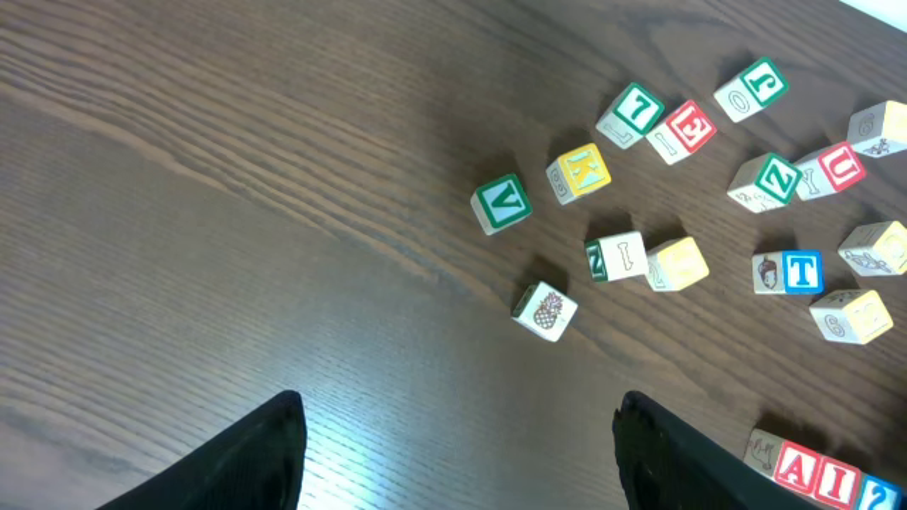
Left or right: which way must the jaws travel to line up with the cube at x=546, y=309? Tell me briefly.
Horizontally, the cube at x=546, y=309 is offset from the gripper to the right.
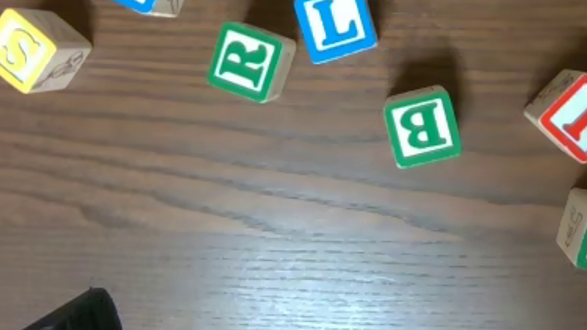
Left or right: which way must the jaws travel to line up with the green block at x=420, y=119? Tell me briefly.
Horizontally, the green block at x=420, y=119 is offset from the gripper to the right.
